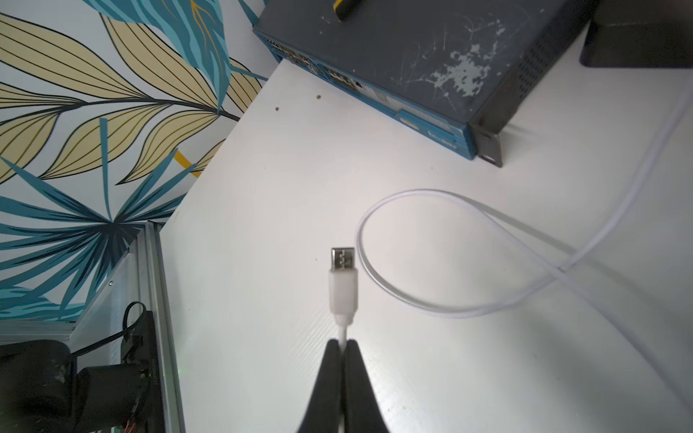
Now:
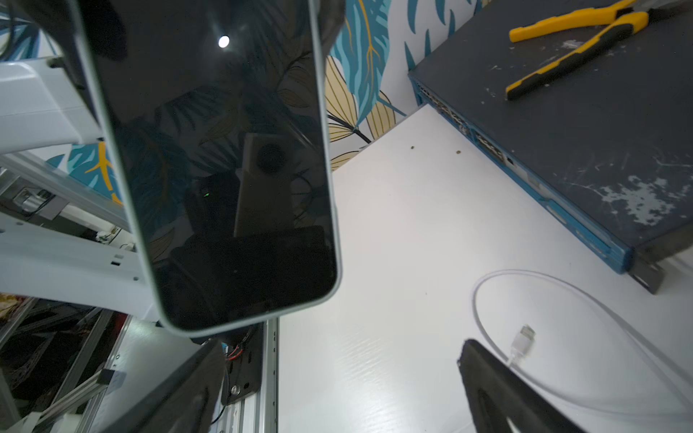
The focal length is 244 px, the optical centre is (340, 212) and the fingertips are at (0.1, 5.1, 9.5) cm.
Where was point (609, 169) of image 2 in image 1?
[433, 53]
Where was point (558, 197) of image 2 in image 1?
[402, 102]
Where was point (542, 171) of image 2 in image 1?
[381, 80]
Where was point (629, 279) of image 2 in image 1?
[480, 161]
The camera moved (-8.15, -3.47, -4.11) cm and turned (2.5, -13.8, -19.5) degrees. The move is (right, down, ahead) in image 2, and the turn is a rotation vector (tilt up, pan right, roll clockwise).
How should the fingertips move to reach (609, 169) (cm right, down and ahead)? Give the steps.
Same point in image 1: (433, 53)
Lens distortion: small, but non-square pixels can throw off triangulation
Estimated depth ≈ 20.8 cm
Right of the camera ≈ 23.0 cm
Down from the camera ≈ -3.5 cm
Offset = (right, down, depth) - fingertips = (23.0, -3.5, 20.8) - (0.1, 5.1, 9.5) = (22.9, -8.6, 11.3) cm
Between the fingers? no
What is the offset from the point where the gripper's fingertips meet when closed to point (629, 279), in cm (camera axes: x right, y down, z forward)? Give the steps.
Same point in image 1: (480, 161)
Lens distortion: small
Without the rotation = (480, 161) rotated by (-2.5, 13.8, 19.5) degrees = (581, 233)
Parallax in x = 581 - 629 = -48 px
Pixels from centre = 581 - 340 = 241 px
Depth = (focal length × move right - pixels from centre × move ahead) / parallax = (244 × (-8.15) - 241 × (-4.11)) / (-48) = (-1988.6 - (-990.51)) / (-48) = -998.09 / (-48) = 20.8 cm
Right of the camera ≈ 24.8 cm
Down from the camera ≈ 5.3 cm
Offset = (right, down, depth) - fingertips = (24.8, 5.3, 20.8) - (0.1, 5.1, 9.5) = (24.7, 0.2, 11.3) cm
Between the fingers? no
